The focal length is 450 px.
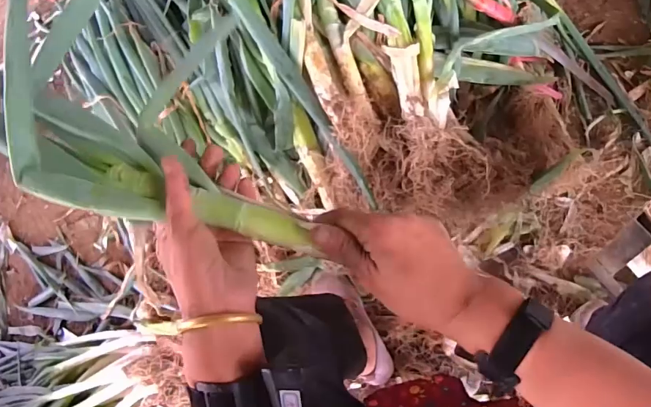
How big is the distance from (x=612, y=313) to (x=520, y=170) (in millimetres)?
372

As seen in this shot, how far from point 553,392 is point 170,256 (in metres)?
0.28

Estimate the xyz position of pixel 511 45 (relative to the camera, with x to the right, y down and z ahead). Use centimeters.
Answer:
(31.6, -28.3, 70.7)

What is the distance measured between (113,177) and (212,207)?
8.7 centimetres

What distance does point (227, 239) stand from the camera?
1.175 ft

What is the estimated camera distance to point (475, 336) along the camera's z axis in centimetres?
27.7

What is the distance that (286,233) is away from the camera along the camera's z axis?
334mm

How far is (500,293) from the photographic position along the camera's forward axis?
0.29 meters

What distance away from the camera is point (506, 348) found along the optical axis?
10.44 inches

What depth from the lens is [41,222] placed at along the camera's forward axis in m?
1.23

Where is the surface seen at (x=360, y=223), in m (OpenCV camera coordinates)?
(0.025, 0.014, 0.319)

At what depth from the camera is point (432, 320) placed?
0.957ft

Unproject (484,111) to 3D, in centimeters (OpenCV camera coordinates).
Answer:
(27.3, -16.4, 73.7)

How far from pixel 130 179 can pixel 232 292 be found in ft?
0.39

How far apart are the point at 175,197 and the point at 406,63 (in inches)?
19.06

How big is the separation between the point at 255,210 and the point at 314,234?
0.05m

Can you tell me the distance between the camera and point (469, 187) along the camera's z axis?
0.68 meters

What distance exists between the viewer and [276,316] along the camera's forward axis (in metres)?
0.47
